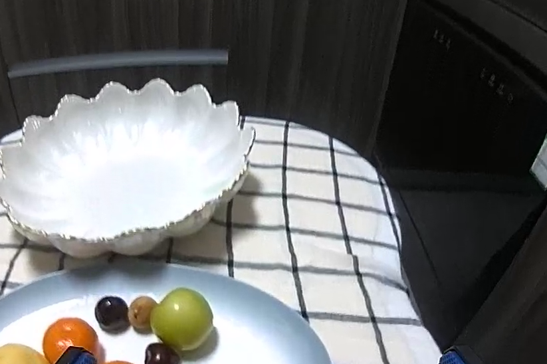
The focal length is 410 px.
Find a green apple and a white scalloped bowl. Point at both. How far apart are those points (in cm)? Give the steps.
Green apple: at (183, 317), depth ≈ 29.4 cm
White scalloped bowl: at (121, 177), depth ≈ 47.1 cm
Gap in the image plane ≈ 17.1 cm
Depth gap = 47.1 - 29.4 = 17.7 cm
Distance = sqrt(gap in the image plane^2 + depth gap^2) = sqrt(17.1^2 + 17.7^2) = 24.6 cm
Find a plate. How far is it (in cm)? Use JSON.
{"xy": [302, 337], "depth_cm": 31.7}
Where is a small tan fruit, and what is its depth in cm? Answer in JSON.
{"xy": [141, 311], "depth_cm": 31.7}
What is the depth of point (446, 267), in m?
0.736
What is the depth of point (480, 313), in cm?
61.0
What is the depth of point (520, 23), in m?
0.449
